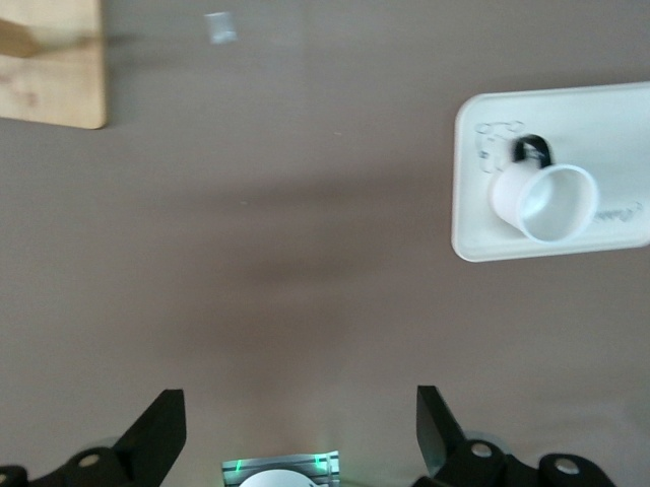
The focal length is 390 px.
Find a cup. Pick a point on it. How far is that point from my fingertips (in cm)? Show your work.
Where the fingertips would meet: pixel (303, 396), depth ≈ 16.4 cm
Cup: pixel (544, 198), depth ≈ 53.6 cm
Forward = object depth - fingertip depth = 53.6 - 16.4 = 37.2 cm
Right of the fingertips ≈ 30.7 cm
Down from the fingertips ≈ -13.0 cm
Distance = sqrt(forward^2 + right^2 + down^2) = sqrt(37.2^2 + 30.7^2 + (-13.0)^2) = 50.0 cm
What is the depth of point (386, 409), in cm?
63.2
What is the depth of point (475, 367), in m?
0.62
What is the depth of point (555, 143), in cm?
50.9
